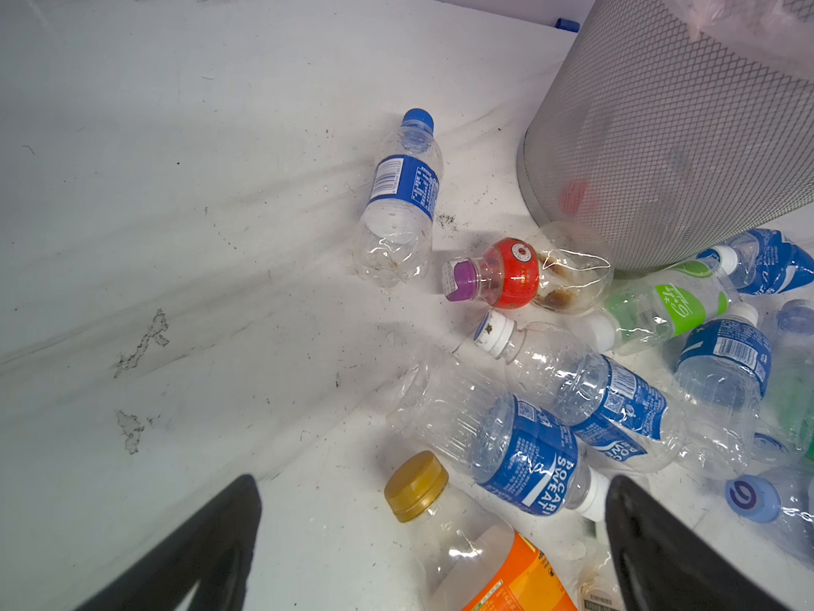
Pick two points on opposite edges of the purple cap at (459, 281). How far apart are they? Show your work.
Actual size ≈ 3.1 cm
Edge pixels: (458, 259), (461, 300)
Apparent size = sqrt((461 - 458)^2 + (300 - 259)^2) = 41 px
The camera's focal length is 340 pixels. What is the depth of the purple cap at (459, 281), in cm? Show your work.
Distance from the camera = focal length * actual size / apparent size = 340 * 3.1 / 41 = 25.7 cm
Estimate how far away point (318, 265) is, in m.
0.287
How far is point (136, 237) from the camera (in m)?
0.259
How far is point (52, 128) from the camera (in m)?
0.270
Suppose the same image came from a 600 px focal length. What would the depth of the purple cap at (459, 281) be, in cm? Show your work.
Distance from the camera = focal length * actual size / apparent size = 600 * 3.1 / 41 = 45.4 cm
